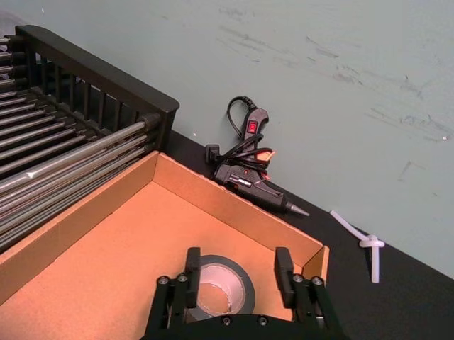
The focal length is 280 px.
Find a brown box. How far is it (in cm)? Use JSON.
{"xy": [69, 286], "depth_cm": 20.0}
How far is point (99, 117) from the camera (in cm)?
31.5
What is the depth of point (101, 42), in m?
0.403
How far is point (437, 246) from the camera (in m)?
0.342
